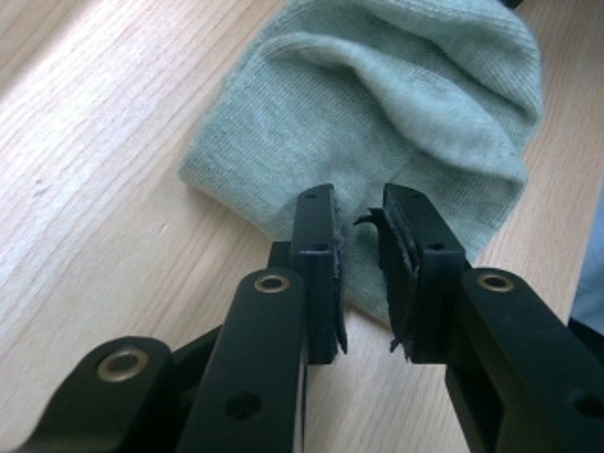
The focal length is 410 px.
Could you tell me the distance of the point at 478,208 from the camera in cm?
9.0

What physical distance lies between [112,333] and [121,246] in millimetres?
21

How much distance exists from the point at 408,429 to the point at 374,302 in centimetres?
3.7

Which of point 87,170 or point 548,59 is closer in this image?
point 87,170

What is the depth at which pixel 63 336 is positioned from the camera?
0.325 ft

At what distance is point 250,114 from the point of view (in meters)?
0.092

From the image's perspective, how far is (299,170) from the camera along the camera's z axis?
93 mm

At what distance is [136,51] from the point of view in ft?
0.393

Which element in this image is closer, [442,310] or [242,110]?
[442,310]

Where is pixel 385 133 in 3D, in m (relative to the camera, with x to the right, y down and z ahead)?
(0.020, -0.022, 0.095)

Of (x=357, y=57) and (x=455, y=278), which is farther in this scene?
(x=357, y=57)

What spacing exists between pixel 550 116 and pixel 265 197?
0.389 ft

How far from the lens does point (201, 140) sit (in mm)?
97

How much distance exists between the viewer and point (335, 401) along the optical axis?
0.107 m

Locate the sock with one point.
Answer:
(382, 93)

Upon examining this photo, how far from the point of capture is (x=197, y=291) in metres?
0.107

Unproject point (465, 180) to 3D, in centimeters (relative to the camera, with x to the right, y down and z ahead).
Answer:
(3.7, -1.0, 8.9)

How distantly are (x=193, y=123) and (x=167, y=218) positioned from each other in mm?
28
